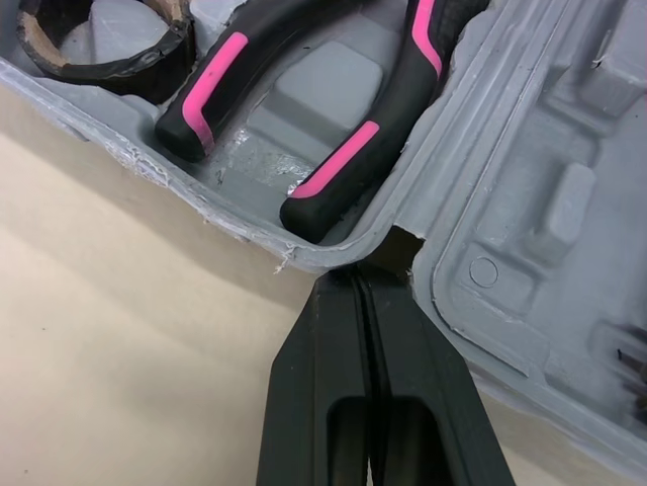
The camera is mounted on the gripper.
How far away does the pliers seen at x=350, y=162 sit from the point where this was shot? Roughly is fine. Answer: Approximately 97 mm.
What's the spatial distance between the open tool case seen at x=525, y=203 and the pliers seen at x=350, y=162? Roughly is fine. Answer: Approximately 50 mm.
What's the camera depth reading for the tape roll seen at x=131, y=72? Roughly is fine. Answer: Approximately 103 mm.
